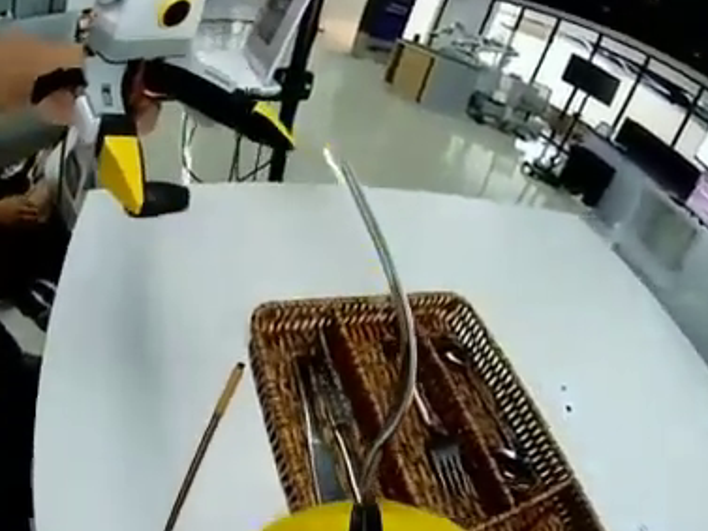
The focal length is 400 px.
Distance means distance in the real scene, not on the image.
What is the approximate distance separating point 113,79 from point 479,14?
272.39 inches

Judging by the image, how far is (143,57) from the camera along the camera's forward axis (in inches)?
9.05

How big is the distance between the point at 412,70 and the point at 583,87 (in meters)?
2.300

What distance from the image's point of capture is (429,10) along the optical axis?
559.3 cm

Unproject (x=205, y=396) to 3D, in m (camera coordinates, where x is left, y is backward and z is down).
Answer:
(0.139, -0.336, 0.119)

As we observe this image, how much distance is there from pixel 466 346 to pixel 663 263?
5.420 feet

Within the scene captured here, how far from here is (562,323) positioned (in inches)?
22.66

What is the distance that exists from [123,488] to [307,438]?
0.558 feet

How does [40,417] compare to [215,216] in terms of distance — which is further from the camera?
[215,216]

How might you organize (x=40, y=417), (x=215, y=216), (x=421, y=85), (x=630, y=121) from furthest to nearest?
(x=421, y=85) > (x=630, y=121) > (x=215, y=216) > (x=40, y=417)

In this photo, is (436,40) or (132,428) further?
(436,40)

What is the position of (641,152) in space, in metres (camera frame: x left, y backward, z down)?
(-3.222, -3.531, -1.429)

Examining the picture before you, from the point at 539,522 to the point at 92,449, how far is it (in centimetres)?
42.4

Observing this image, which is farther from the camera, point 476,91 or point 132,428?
point 476,91

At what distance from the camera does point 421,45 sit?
191.05 inches

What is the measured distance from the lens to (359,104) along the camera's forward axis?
4292mm

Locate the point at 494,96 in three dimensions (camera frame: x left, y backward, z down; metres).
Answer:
(-2.066, -5.329, -2.605)

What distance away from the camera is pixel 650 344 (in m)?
0.625

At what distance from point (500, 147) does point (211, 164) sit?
3629mm

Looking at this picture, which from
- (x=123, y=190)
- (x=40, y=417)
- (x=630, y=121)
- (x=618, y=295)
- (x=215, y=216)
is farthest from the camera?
(x=630, y=121)

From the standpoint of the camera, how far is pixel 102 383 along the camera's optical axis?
308 millimetres

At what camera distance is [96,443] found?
0.857 feet

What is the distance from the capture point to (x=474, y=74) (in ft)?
15.451
